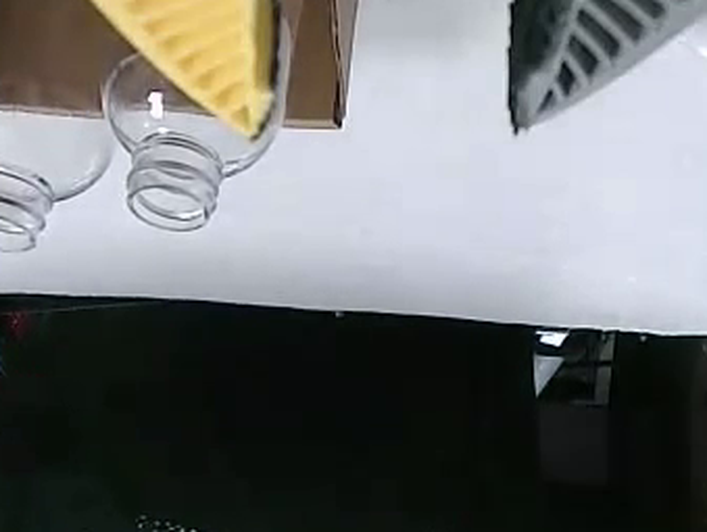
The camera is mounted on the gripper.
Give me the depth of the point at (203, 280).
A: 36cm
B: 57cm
B

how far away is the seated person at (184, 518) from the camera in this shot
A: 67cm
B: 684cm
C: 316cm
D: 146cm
A

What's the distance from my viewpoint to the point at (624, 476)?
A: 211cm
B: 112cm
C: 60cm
A

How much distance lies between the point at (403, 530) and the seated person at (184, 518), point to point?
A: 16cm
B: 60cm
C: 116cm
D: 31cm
A

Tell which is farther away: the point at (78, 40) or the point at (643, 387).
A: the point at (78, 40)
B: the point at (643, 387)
B

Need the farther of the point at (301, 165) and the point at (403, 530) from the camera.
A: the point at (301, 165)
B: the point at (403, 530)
B

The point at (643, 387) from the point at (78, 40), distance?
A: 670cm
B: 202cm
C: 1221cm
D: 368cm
B

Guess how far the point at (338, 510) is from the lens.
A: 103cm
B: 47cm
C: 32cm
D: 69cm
D

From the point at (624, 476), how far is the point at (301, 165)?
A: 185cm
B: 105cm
A

